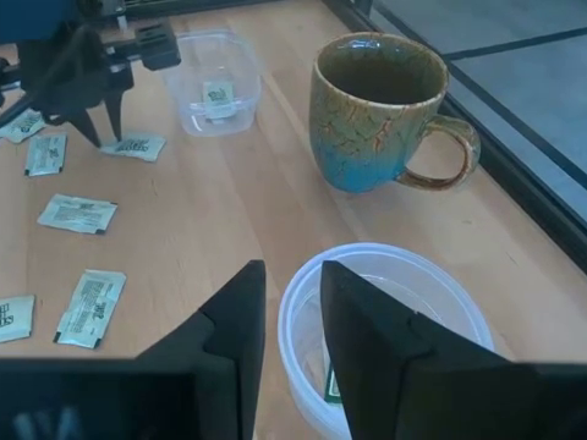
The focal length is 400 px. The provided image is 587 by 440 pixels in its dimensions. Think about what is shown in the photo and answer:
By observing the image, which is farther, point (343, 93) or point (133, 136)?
point (133, 136)

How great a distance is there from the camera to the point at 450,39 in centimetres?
240.7

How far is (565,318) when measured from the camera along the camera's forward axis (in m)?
0.318

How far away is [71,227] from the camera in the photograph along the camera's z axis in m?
0.327

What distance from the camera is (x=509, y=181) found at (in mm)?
392

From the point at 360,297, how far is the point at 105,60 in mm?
326

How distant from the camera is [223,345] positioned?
0.062 m

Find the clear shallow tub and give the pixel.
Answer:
(213, 84)

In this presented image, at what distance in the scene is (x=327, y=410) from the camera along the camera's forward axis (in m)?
0.182

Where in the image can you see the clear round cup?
(429, 289)

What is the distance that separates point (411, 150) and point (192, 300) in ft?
0.687

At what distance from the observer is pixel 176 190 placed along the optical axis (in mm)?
364

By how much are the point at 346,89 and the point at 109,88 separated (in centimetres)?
20.4

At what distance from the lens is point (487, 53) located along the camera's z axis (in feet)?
7.650

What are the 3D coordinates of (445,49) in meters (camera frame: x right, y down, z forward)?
(0.857, -0.968, 2.334)

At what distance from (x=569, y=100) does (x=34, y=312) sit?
245.9 centimetres

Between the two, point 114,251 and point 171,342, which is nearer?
point 171,342

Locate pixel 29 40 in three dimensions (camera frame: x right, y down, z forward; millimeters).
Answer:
(-185, -126, 259)

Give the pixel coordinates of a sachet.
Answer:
[335,385]

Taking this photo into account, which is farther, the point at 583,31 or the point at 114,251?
the point at 583,31
